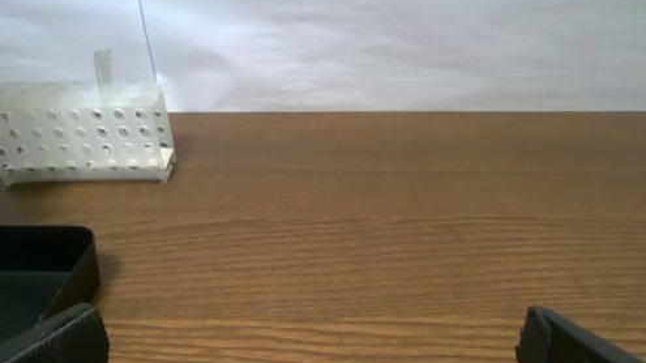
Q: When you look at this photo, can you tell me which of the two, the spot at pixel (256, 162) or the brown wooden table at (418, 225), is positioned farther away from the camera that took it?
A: The spot at pixel (256, 162).
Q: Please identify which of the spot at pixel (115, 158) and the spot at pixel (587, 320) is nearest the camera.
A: The spot at pixel (587, 320).
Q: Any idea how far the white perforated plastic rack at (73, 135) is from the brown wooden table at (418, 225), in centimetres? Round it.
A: 36 centimeters.
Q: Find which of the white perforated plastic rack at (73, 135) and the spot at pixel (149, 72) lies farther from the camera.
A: The spot at pixel (149, 72).
